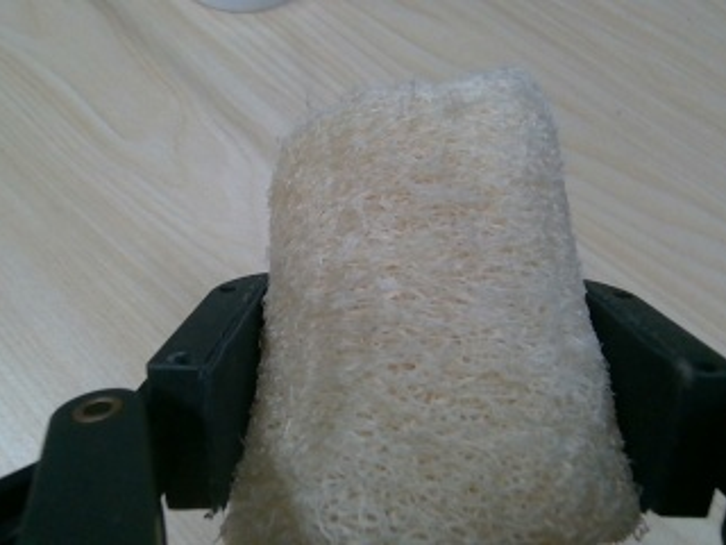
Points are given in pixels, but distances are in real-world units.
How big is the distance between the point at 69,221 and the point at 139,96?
0.203ft

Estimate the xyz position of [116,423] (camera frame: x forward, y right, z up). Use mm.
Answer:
(62, -31, -19)

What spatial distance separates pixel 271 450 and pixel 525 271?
47mm

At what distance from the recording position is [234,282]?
95 millimetres

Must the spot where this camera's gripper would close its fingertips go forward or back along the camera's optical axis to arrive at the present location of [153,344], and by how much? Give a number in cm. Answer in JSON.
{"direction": "forward", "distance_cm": 4.8}

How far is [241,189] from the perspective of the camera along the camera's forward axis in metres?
0.187

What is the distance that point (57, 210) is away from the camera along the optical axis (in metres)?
0.179

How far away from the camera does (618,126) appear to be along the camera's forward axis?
219 mm

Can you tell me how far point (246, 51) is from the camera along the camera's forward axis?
21.9cm

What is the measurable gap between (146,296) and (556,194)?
136 mm

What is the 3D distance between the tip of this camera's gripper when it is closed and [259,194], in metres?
0.097

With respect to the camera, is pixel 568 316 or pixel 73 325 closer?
pixel 568 316

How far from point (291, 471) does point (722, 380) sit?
5.9 centimetres

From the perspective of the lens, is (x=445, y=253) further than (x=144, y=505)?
Yes

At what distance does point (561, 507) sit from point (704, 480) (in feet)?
0.073

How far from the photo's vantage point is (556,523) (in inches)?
2.47

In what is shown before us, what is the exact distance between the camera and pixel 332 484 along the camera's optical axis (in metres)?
0.064

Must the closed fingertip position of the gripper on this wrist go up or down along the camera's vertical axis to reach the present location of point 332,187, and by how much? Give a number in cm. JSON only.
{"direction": "up", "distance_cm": 2.1}

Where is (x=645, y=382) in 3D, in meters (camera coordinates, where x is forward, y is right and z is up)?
(0.071, 0.041, -0.016)

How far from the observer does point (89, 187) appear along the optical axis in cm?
18.4

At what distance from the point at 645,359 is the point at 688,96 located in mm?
218

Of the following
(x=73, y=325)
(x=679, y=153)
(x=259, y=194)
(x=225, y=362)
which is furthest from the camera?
(x=679, y=153)

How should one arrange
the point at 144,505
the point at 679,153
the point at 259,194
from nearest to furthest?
1. the point at 144,505
2. the point at 259,194
3. the point at 679,153

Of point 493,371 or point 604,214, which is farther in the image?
point 604,214

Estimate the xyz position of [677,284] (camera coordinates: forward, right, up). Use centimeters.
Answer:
(18.6, 12.0, -0.5)

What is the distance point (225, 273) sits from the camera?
0.566 ft

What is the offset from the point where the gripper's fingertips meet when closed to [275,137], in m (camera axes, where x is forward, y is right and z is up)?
(0.087, -0.045, 0.061)
